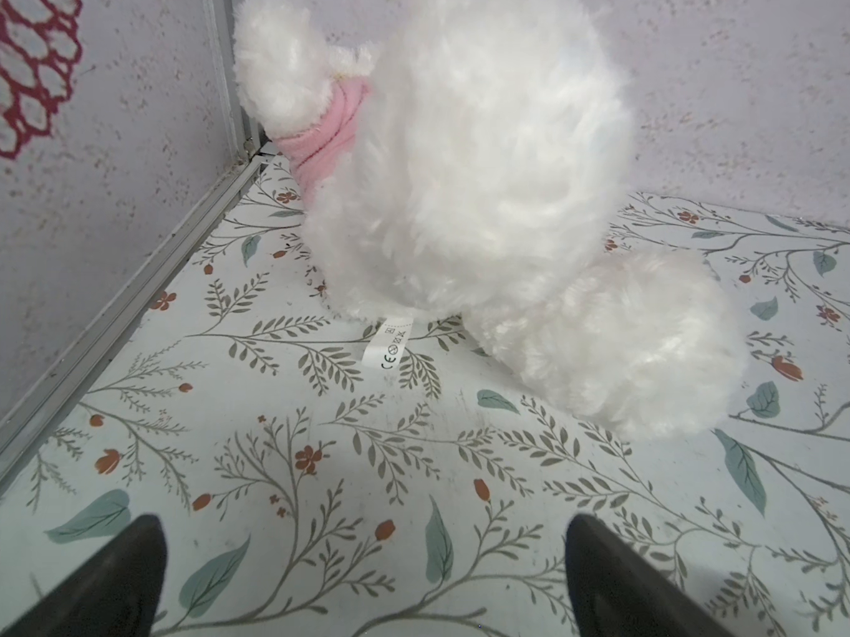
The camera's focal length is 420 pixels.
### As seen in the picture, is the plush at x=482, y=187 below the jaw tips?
no

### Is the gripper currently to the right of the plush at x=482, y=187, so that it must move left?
no

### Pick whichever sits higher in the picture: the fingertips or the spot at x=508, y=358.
the spot at x=508, y=358

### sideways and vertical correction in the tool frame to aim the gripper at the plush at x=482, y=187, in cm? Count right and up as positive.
2.8, 6.4

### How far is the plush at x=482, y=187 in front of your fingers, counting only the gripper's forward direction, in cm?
4.3

